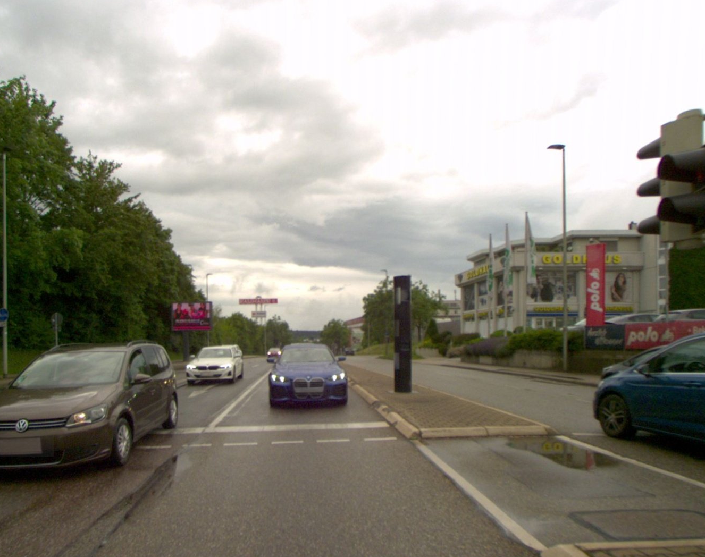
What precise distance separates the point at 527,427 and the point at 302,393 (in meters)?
4.52

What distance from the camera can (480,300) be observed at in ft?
206

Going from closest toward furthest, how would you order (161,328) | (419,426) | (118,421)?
1. (118,421)
2. (419,426)
3. (161,328)

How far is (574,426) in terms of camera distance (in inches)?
357

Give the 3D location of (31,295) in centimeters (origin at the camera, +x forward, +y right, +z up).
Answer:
(3095, -2204, -109)

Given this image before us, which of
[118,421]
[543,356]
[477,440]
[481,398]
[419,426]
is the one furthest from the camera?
[543,356]

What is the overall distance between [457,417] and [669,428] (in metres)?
3.47

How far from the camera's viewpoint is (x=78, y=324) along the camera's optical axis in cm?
3196

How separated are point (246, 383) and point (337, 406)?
7908 mm

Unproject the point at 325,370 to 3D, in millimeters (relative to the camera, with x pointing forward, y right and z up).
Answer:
(11569, -707, -2253)

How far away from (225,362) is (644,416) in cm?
1409

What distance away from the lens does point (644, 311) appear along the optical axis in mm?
53721

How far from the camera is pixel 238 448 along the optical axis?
23.5 ft

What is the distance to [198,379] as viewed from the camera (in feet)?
56.1

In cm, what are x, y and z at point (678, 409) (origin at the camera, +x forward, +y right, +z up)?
(625, 392, -163)

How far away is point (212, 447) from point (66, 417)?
263 cm

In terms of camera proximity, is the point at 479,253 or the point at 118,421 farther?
the point at 479,253

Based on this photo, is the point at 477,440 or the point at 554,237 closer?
the point at 477,440

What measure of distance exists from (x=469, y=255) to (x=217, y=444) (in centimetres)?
6241

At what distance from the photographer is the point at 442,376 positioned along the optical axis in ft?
72.9

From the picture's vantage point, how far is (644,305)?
53.8 m

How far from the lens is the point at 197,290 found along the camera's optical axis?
5945 centimetres

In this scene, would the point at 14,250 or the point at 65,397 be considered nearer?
the point at 65,397
